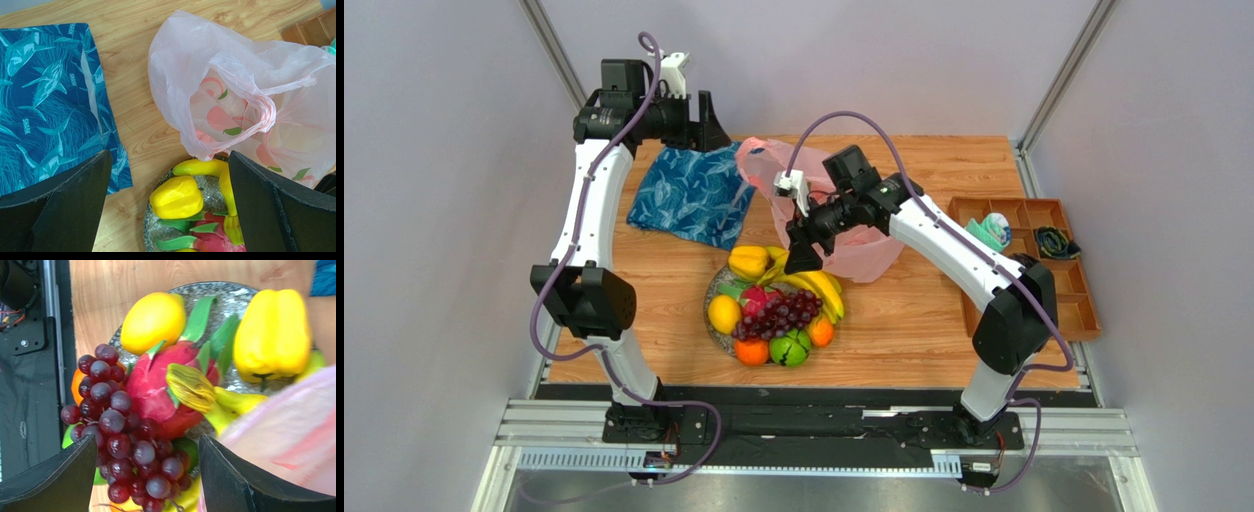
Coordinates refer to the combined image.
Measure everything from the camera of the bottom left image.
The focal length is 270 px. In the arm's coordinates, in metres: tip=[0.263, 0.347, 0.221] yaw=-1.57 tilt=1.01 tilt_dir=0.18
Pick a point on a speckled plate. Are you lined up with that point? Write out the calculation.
Speckled plate: at (208, 288)
Going straight down, the gripper lands at: (194, 439)
Offset right in the image ≈ 0.024 m
Offset up in the image ≈ 0.185 m
Image right, in the arm's axes = (cos(yaw), sin(yaw)) = (cos(-1.57), sin(-1.57)) = (0.001, -1.000)
Image up, in the arm's axes = (-sin(yaw), cos(yaw)) = (1.000, 0.001)
Move = offset right × image right + offset up × image up = 0.024 × (0.001, -1.000) + 0.185 × (1.000, 0.001) = (0.185, -0.024) m
New position = tip + move = (0.263, 0.347) + (0.185, -0.024) = (0.448, 0.323) m
Length of the move = √(0.185² + (-0.024)²) = 0.187 m
Lined up (within 0.02 m)? 0.187 ≥ 0.02, so no
